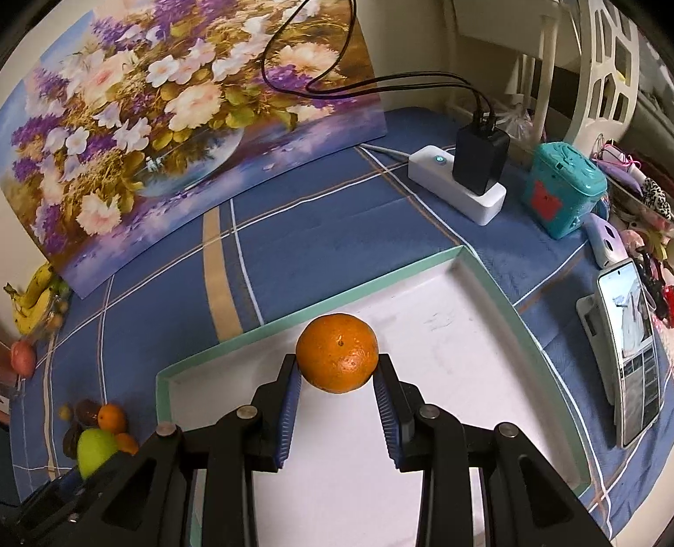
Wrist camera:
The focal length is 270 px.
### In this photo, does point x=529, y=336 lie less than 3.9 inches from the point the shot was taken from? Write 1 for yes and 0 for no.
0

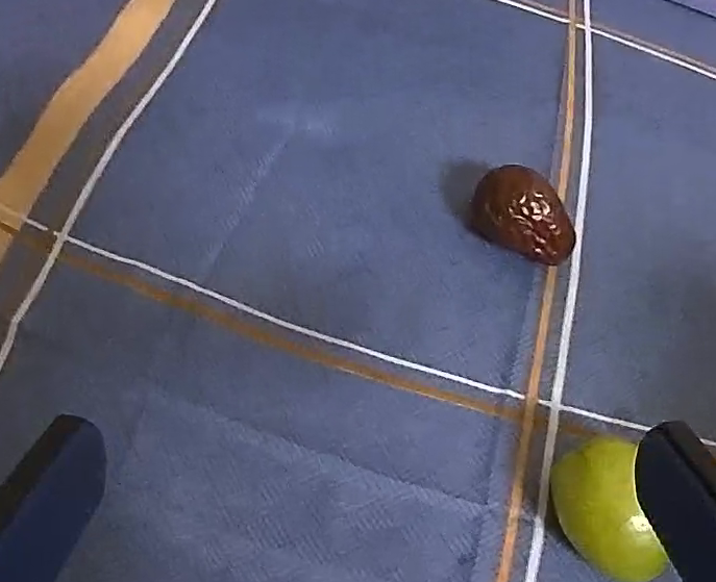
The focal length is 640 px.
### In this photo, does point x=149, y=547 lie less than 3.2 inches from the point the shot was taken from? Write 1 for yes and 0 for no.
0

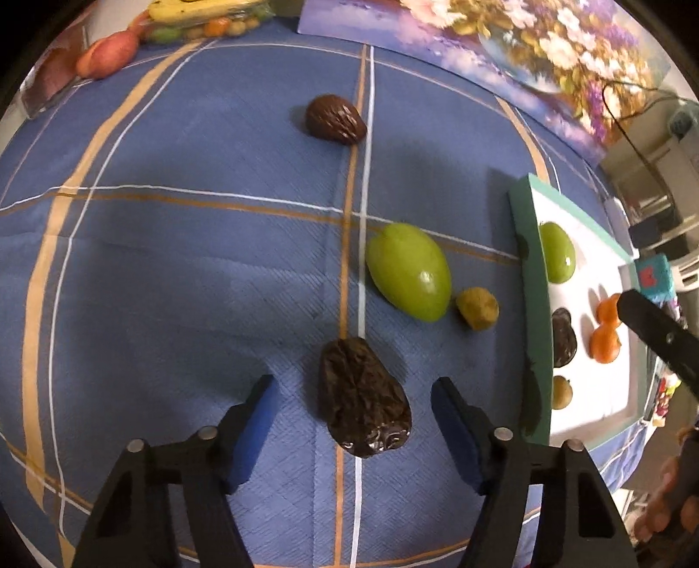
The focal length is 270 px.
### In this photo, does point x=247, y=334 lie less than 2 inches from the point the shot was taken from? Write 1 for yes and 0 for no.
0

